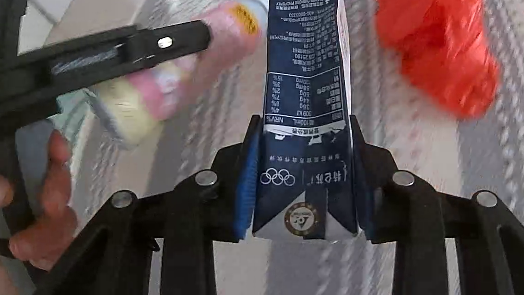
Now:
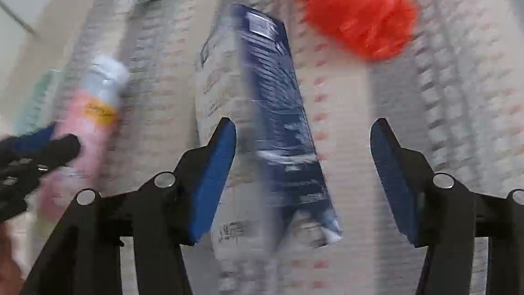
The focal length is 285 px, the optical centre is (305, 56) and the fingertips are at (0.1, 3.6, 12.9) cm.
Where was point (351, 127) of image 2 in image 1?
[441, 181]
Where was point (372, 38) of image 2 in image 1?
[465, 97]
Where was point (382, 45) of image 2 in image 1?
[472, 104]
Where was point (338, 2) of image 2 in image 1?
[445, 65]
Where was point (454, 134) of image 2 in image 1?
out of view
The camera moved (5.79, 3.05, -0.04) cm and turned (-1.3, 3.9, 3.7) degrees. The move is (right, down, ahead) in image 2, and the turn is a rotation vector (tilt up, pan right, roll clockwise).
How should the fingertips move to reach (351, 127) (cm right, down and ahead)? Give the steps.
Same point in image 1: (441, 181)
Lens distortion: too large to triangulate
Depth by eye ≈ 16.8 cm
Right of the camera = (x − centre x) × depth / focal length = (351 − 305) × 16.8 / 285 = 2.7 cm
Down from the camera = (y − centre y) × depth / focal length = (127 − 56) × 16.8 / 285 = 4.2 cm
From the fingertips = (right, down, depth) − fingertips = (2.7, 4.2, 16.8) − (0.1, 3.6, 12.9) = (2.6, 0.6, 3.9) cm
Between the fingers? no
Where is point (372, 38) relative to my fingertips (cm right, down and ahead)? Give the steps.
Same point in image 1: (465, 97)
Lens distortion: too large to triangulate
Depth by eye ≈ 18.7 cm
Right of the camera ≈ 4.5 cm
Down from the camera ≈ -1.3 cm
From the fingertips = (right, down, depth) − fingertips = (4.5, -1.3, 18.7) − (0.1, 3.6, 12.9) = (4.4, -4.9, 5.8) cm
Between the fingers? no
